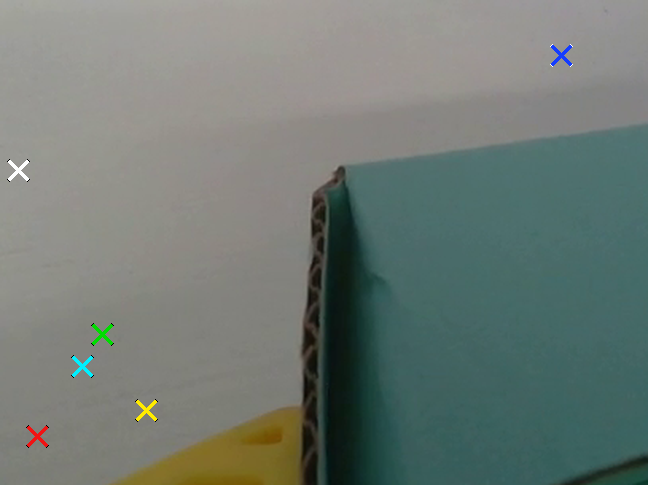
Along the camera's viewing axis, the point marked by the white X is 156mm out.
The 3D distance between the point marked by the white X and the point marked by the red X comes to 66mm.
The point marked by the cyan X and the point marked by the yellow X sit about 18mm from each other.
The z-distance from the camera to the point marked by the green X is 145mm.
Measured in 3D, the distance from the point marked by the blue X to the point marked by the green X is 166mm.
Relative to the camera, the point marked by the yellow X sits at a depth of 140mm.
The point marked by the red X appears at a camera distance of 134mm.
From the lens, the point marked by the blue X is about 205mm away.
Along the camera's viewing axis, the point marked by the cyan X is 141mm out.
